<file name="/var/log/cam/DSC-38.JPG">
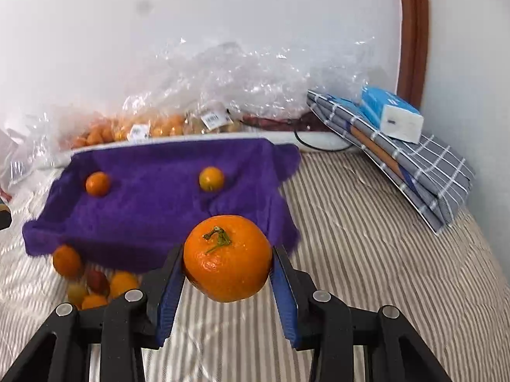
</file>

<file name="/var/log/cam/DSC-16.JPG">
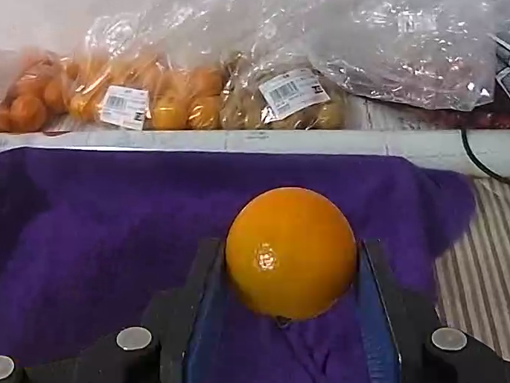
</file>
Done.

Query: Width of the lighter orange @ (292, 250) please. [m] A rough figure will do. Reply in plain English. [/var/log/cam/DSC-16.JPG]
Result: The lighter orange @ (292, 250) measures 0.03 metres across.
